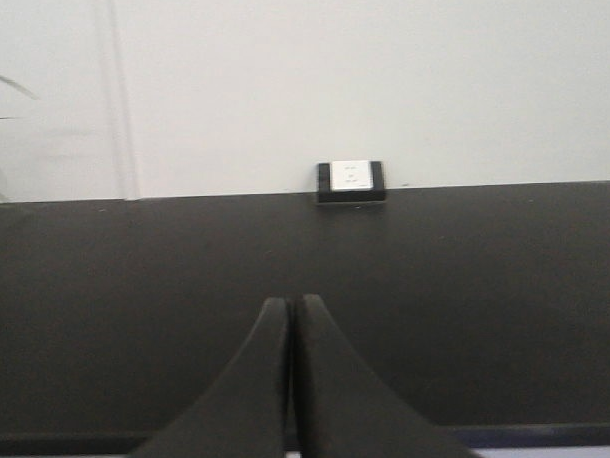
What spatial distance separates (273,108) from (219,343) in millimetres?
624

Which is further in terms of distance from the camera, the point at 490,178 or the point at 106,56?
the point at 490,178

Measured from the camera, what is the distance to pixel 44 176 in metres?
1.080

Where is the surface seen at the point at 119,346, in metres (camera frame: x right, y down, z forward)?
(-0.209, 0.132, 0.556)

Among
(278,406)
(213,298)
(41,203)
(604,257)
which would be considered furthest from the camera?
(41,203)

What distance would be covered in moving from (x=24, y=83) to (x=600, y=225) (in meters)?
1.149

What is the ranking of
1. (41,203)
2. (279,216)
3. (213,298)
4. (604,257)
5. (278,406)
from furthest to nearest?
(41,203)
(279,216)
(604,257)
(213,298)
(278,406)

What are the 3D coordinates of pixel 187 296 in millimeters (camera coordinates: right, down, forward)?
(-158, 91, 663)

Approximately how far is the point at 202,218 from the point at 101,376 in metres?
0.486

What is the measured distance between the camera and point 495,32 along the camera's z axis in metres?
0.990

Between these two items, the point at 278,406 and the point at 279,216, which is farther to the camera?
the point at 279,216

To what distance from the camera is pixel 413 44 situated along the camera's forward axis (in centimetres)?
99.7

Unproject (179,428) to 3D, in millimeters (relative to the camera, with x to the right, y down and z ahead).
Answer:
(-17, 27, 67)

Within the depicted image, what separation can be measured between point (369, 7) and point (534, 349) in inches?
28.62

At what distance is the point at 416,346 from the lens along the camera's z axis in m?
0.543

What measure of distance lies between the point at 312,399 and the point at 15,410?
1.597ft

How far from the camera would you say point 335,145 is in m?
1.076

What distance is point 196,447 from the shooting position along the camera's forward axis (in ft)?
0.201

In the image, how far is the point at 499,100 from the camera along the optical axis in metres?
1.046

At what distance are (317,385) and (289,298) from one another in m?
0.571

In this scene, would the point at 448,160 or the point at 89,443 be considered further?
the point at 448,160

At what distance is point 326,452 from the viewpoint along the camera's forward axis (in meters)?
0.062

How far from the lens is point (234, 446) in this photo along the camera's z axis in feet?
0.202
